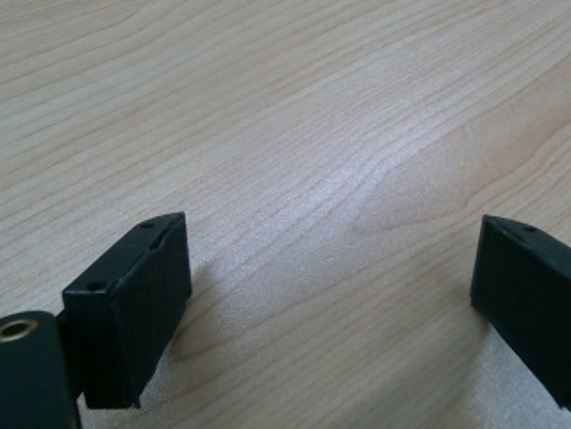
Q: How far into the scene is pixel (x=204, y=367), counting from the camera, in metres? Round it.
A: About 0.09 m.
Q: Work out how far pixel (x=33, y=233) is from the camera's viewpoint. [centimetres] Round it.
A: About 11 cm.
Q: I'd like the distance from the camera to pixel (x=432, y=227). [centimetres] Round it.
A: About 11 cm.
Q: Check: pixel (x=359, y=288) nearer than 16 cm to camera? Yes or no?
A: yes
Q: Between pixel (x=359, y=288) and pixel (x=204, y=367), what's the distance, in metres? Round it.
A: Best guess: 0.04 m.
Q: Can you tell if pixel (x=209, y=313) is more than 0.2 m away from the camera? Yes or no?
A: no
